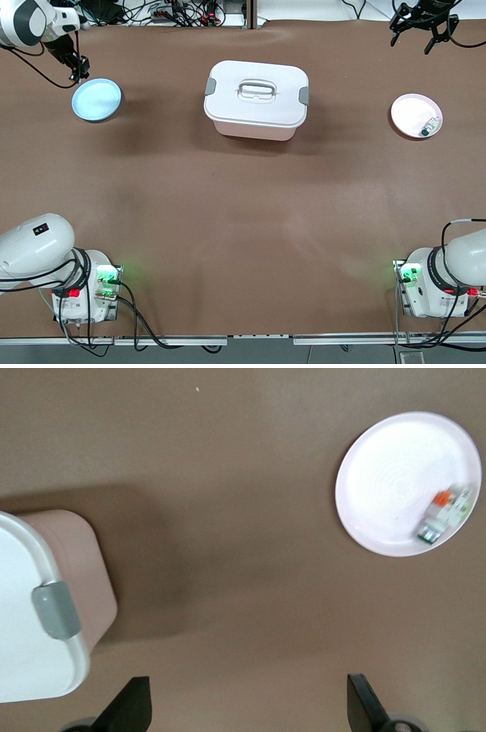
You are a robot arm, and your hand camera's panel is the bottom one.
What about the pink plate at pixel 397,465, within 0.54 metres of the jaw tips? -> Yes.
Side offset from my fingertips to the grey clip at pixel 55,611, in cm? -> Left by 22.1 centimetres.
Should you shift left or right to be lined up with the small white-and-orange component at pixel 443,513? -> Right.
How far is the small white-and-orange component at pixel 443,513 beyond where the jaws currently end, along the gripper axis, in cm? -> Around 26.8 centimetres.
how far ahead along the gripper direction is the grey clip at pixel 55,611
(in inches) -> Around 7.7 inches.
